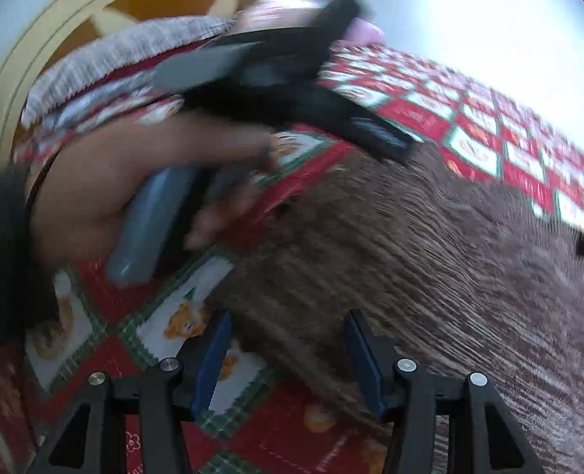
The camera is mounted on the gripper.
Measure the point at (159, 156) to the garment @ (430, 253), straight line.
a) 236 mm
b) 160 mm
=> b) 160 mm
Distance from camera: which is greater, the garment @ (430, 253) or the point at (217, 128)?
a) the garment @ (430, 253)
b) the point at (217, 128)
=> a) the garment @ (430, 253)
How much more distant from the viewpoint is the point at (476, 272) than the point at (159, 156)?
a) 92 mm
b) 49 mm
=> b) 49 mm
